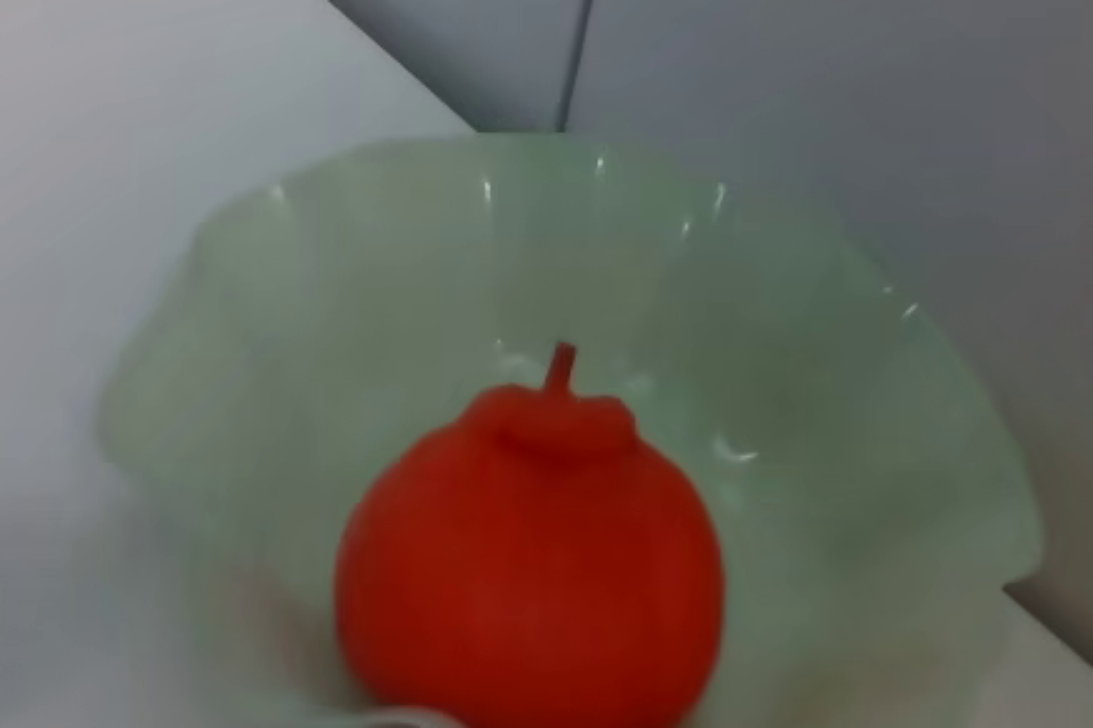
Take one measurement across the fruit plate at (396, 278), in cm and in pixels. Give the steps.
True size ~ 20.8 cm
Edges: (153, 317), (997, 646)
Apparent size = sqrt((997 - 153)**2 + (646 - 317)**2) = 906 px
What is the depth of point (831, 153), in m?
0.43
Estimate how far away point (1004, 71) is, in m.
0.38
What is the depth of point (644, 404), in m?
0.44
